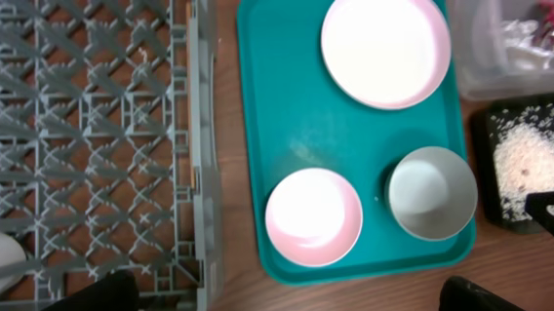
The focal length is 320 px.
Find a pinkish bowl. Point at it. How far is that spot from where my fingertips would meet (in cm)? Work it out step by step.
Where the fingertips would meet: pixel (287, 288), depth ≈ 9.5 cm
Pinkish bowl: pixel (314, 213), depth ≈ 43.4 cm
Ahead = object depth - fingertip depth = 43.4 - 9.5 = 33.9 cm
Right of the fingertips ≈ 3.3 cm
Down from the fingertips ≈ 1.6 cm
Total distance = √(ahead² + right² + down²) = √(33.9² + 3.3² + 1.6²) = 34.1 cm
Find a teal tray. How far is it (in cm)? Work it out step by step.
Pixel: (312, 128)
Edge pixels: (248, 145), (460, 120)
Size in pixels = √((460 - 248)² + (145 - 120)²) = 213 px
Actual size ≈ 30.3 cm
Depth = focal length · actual size / size in pixels = 320 · 30.3 / 213 = 45.5 cm
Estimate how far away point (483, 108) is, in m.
0.468
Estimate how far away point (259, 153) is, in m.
0.431
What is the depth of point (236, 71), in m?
0.438
